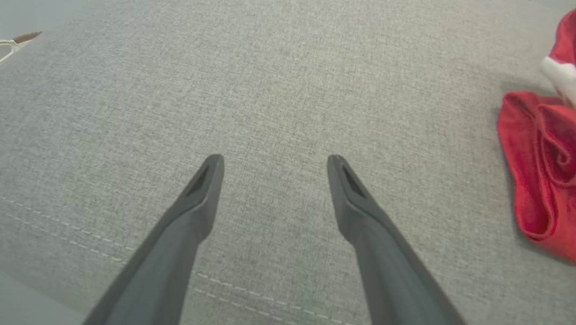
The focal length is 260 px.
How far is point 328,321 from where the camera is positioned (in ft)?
0.38

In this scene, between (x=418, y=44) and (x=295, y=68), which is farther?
(x=418, y=44)

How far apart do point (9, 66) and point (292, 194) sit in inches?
8.92

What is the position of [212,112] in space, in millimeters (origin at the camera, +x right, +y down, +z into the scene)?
(-45, -30, 150)

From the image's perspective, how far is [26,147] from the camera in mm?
132

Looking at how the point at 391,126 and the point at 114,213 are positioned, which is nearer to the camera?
the point at 114,213

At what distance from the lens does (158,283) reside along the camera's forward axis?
60mm

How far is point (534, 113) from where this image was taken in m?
0.15

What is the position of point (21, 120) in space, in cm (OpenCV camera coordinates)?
(-16.3, -2.5, 13.9)

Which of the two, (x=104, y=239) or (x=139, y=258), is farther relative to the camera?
(x=104, y=239)

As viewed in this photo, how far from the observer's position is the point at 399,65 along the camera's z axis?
0.630ft

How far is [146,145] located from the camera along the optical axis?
136 millimetres

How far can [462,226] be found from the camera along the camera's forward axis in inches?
5.54

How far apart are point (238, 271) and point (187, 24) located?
18.3 cm

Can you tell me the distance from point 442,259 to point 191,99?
16.2 cm

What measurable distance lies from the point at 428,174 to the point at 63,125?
21.3 centimetres

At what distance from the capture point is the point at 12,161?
0.424ft
